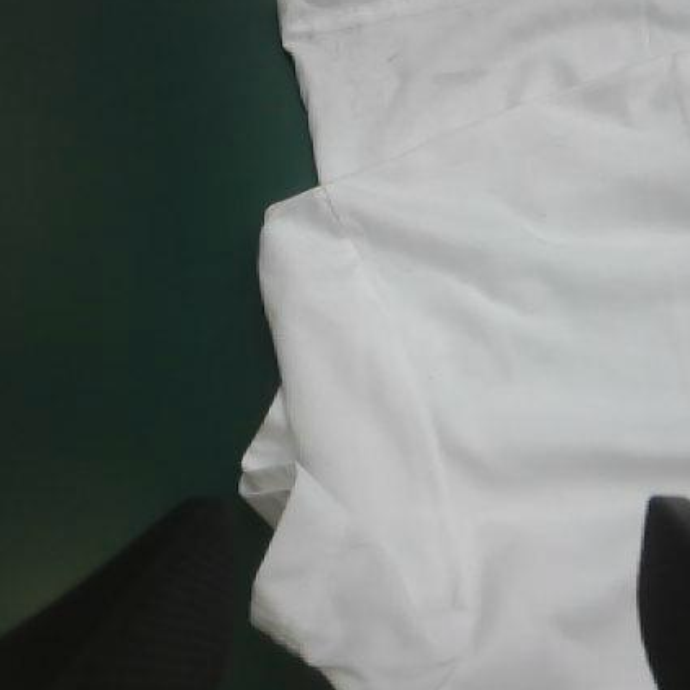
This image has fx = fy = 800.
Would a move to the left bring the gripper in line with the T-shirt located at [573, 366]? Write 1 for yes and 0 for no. 0
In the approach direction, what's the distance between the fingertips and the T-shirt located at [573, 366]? About 0.200 m, forward only.
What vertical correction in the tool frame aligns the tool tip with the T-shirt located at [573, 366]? It's 0.053 m down in the gripper's frame.
